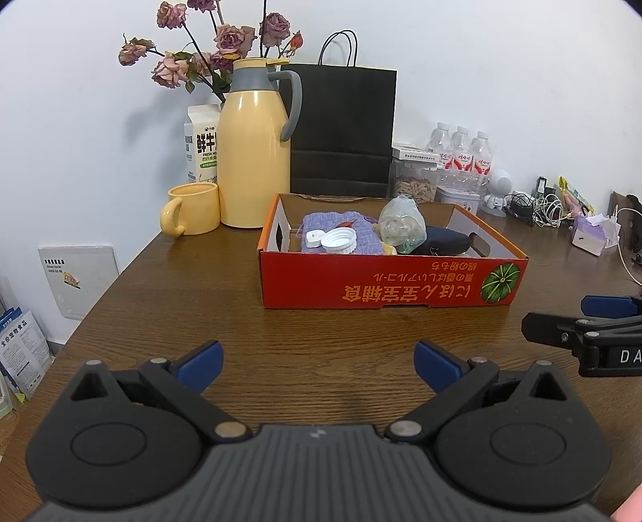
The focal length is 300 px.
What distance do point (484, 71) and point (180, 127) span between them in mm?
841

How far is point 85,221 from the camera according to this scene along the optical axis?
29.55 inches

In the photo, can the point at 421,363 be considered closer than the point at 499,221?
Yes

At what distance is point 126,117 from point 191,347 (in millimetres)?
739

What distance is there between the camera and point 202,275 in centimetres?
38.4

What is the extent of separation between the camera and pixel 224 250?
0.451m

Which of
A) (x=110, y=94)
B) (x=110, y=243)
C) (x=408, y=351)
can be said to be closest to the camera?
(x=408, y=351)

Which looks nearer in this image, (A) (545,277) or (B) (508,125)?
(A) (545,277)

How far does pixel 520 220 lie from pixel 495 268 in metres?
0.572

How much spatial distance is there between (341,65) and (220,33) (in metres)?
0.325

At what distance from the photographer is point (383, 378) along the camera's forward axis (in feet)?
0.799

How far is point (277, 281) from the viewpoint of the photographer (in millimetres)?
305

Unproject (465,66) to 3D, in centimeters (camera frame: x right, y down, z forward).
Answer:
(39.2, -54.5, 60.2)

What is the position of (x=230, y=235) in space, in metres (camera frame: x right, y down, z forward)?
(-0.154, -0.057, 0.502)

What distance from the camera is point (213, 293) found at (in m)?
0.347

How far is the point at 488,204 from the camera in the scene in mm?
751

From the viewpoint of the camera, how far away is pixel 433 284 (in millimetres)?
316

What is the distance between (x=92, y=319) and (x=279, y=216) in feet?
0.992

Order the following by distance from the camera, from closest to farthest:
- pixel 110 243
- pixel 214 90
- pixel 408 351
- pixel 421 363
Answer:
pixel 421 363
pixel 408 351
pixel 214 90
pixel 110 243

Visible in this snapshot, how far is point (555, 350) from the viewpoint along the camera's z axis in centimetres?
26.2

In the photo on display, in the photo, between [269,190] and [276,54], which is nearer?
[269,190]

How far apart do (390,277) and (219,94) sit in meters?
0.526

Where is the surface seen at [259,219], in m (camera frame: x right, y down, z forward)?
(-0.107, -0.088, 0.522)
